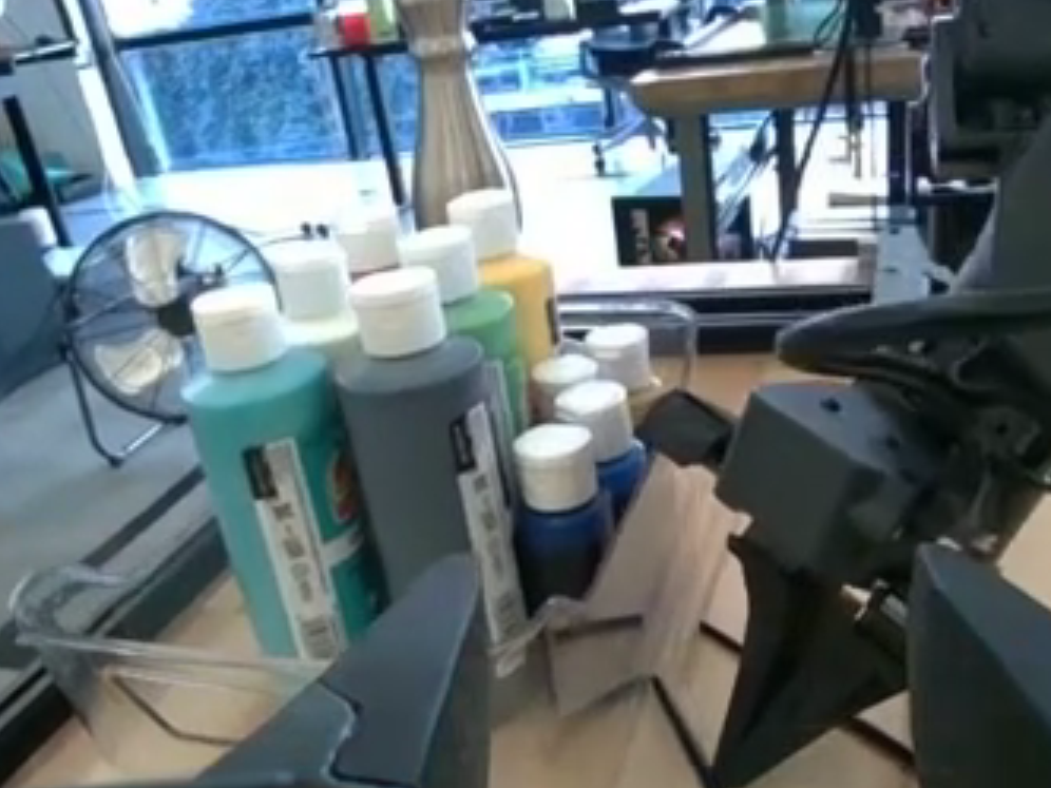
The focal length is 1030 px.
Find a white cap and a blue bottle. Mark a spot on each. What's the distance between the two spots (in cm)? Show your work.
White cap: pixel (394, 299), depth ~ 31.4 cm
Blue bottle: pixel (568, 517), depth ~ 34.2 cm
Gap in the image plane ~ 8.7 cm
Depth gap = 34.2 - 31.4 = 2.8 cm
Straight-line distance = sqrt(gap in the image plane**2 + depth gap**2) = sqrt(8.7**2 + 2.8**2) = 9.1 cm
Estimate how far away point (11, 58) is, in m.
3.697
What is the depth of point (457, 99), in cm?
52.7
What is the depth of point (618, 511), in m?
0.364
